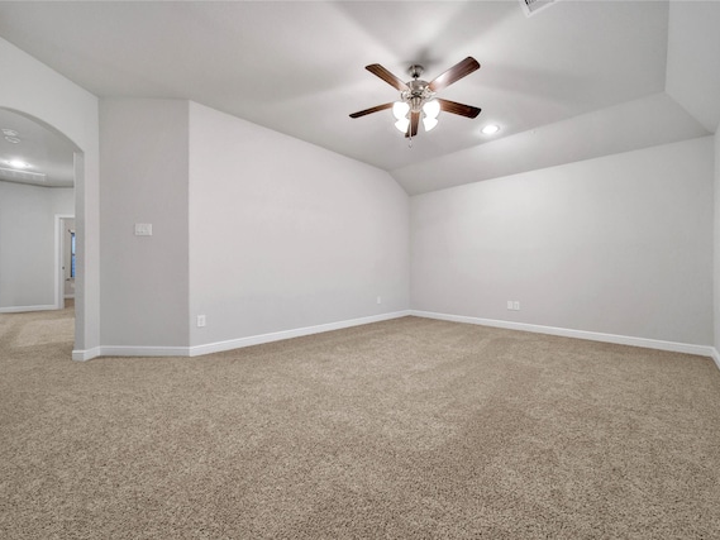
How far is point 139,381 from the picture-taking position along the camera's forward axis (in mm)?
2699

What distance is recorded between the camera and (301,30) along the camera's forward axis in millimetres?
2295

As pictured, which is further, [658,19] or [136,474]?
[658,19]

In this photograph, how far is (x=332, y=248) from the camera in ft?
15.6

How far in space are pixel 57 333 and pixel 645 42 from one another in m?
7.20

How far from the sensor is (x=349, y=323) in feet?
16.3

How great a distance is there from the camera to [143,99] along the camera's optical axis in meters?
3.39

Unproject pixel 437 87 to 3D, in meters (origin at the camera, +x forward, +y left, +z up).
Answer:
(2.44, -0.60, 1.41)

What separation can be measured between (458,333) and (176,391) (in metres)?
3.32

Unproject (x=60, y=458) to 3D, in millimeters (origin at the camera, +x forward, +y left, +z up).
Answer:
(1642, 1459, -922)

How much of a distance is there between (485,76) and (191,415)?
11.3ft

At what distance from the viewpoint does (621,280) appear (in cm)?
368

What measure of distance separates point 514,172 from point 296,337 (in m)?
3.86

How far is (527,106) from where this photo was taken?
3226 millimetres

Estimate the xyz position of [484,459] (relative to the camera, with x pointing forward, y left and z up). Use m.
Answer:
(1.51, -0.60, -0.92)

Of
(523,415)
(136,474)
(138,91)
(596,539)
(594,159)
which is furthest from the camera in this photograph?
(594,159)

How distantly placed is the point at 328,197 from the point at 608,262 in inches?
147

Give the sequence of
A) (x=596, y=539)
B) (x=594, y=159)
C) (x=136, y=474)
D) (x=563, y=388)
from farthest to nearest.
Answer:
(x=594, y=159) > (x=563, y=388) > (x=136, y=474) > (x=596, y=539)

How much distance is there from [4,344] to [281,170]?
12.7 feet

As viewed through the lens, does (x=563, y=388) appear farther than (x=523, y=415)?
Yes

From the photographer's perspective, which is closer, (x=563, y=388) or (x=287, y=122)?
(x=563, y=388)

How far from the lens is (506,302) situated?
469cm

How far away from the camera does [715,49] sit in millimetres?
2047
